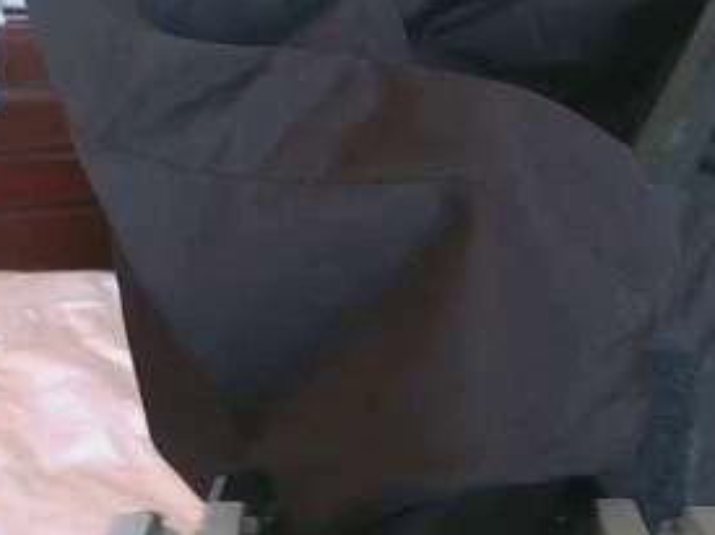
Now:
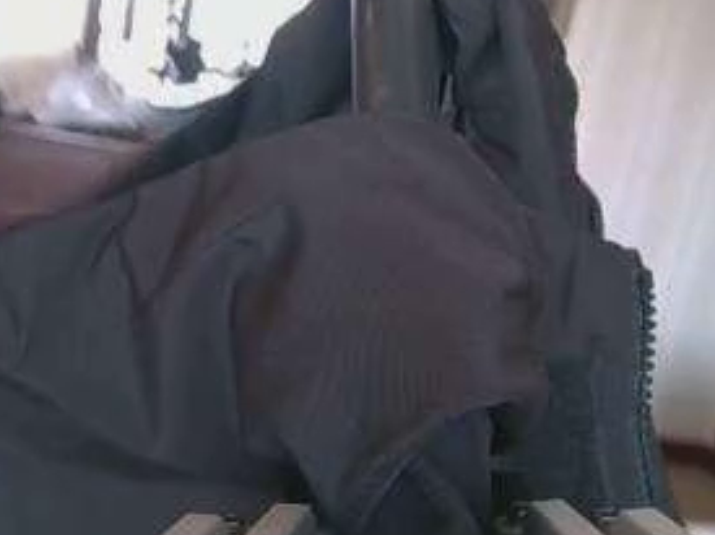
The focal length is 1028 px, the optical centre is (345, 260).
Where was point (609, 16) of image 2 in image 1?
out of view
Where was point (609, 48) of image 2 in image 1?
out of view
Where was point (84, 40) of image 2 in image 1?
out of view
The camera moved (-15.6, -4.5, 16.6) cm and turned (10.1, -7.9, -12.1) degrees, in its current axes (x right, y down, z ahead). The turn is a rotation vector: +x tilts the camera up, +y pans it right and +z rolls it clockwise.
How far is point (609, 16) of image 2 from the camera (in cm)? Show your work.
Same point in image 1: out of view, so can't triangulate
Depth ≈ 349.8 cm
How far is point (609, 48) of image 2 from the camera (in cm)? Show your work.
Same point in image 1: out of view, so can't triangulate
Depth ≈ 352.4 cm
